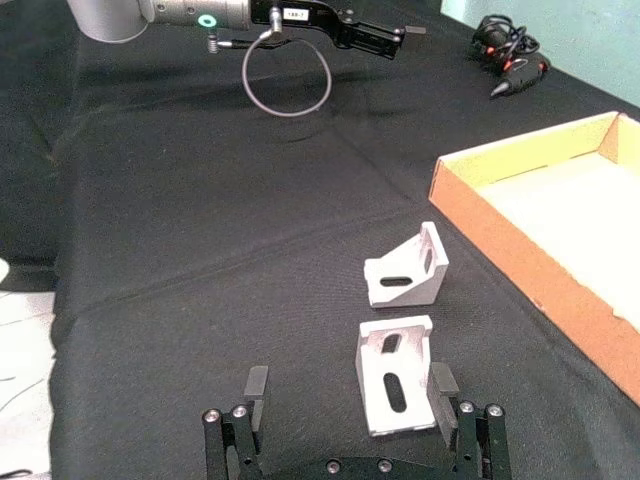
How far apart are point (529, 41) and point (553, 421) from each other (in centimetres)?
45.6

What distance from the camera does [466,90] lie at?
47.3 cm

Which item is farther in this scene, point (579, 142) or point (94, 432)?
point (579, 142)

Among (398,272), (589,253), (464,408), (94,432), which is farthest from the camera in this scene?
(589,253)

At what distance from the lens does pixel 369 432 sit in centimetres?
19.3

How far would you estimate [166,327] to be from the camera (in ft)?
0.763

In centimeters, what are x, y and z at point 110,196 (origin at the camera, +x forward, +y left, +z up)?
(31.4, 16.7, 3.6)

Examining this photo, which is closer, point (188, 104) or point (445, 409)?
point (445, 409)

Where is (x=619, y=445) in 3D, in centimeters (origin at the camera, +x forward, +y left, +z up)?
(19.3, -14.8, -10.1)

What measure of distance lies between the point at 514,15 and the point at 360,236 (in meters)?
0.874

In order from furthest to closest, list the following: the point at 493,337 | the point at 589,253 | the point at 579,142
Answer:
the point at 579,142
the point at 589,253
the point at 493,337

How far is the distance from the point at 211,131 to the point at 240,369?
255mm

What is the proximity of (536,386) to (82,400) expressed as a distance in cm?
24.1

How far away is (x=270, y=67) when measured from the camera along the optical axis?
49.7 centimetres

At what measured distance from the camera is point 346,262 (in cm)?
27.3

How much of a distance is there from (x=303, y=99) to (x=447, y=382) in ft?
1.208

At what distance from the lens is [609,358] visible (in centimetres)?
21.2

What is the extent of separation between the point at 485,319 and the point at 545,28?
2.770ft

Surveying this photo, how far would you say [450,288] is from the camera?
0.258 meters

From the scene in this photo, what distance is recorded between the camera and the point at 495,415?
129 millimetres

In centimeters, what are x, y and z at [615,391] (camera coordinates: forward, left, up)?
(21.1, -16.0, -8.2)

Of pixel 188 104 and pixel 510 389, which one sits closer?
pixel 510 389

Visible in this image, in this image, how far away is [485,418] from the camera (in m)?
0.131
